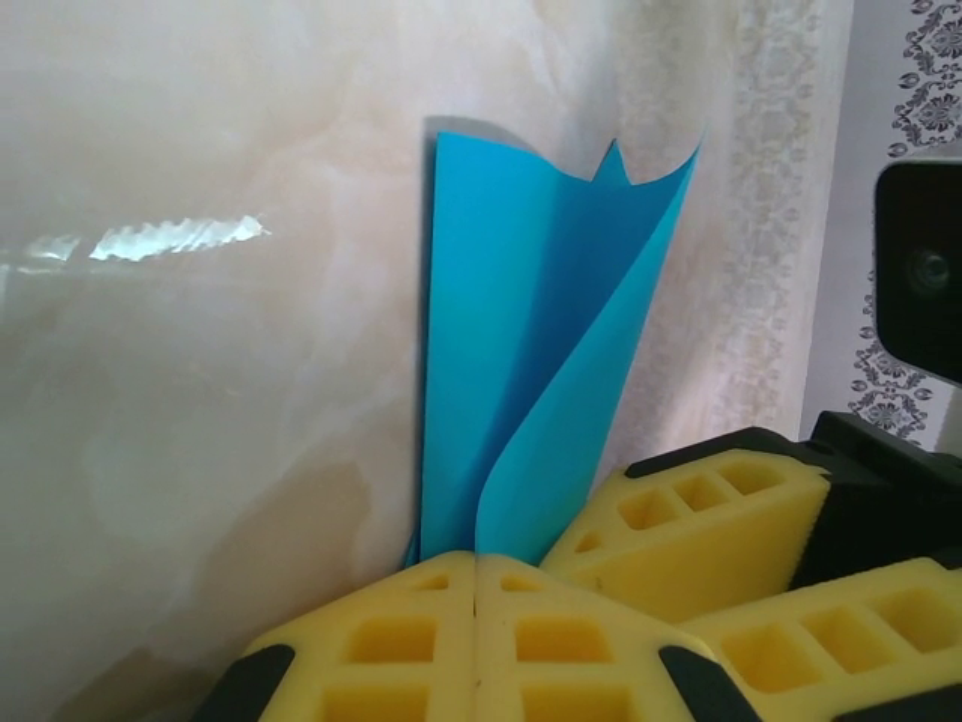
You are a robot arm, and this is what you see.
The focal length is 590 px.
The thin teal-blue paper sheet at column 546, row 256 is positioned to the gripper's right.
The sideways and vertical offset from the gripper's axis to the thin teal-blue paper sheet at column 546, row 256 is 0.5 inches right and 1.8 inches up.
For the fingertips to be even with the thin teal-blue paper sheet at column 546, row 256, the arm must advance 1.2 inches.
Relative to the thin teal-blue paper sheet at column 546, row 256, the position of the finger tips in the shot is lower.
